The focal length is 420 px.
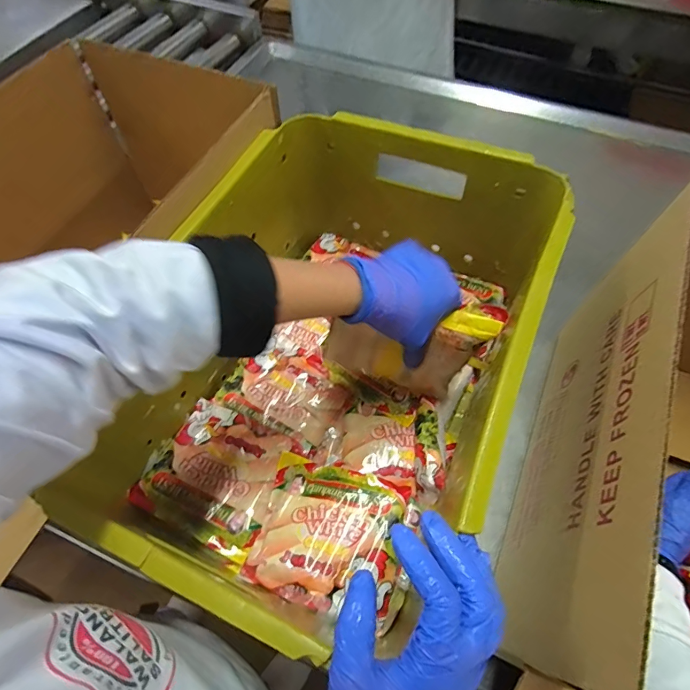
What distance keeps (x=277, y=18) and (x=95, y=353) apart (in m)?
2.113

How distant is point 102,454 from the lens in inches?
17.19

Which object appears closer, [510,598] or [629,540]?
[629,540]

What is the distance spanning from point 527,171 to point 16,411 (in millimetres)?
510

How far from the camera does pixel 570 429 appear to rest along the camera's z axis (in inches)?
16.89

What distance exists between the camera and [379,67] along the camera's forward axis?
3.597 feet

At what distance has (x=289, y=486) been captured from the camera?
0.476m

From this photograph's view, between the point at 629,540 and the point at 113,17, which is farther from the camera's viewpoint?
the point at 113,17

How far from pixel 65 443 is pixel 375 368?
319 millimetres

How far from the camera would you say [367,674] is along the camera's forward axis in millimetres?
211

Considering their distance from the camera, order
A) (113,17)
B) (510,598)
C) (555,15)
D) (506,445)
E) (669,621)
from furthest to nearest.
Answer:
(555,15)
(113,17)
(506,445)
(510,598)
(669,621)

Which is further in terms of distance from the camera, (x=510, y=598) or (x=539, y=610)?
(x=510, y=598)

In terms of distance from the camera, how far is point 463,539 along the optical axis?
269mm

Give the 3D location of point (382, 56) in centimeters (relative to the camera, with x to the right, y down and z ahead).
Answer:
(10.1, -78.0, 123.2)

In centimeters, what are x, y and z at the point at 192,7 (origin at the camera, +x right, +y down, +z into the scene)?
(-40.9, -89.0, 120.5)

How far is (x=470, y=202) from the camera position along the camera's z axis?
0.544m

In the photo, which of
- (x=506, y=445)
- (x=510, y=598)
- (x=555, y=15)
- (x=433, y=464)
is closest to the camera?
(x=510, y=598)

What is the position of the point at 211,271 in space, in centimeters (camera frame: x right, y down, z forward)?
(-9.5, -5.0, 30.2)

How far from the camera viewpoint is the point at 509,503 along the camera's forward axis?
513 mm

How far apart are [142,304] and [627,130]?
1.077 metres

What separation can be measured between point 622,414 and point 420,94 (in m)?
0.957

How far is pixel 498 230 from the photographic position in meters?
0.556

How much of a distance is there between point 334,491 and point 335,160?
42.5 centimetres
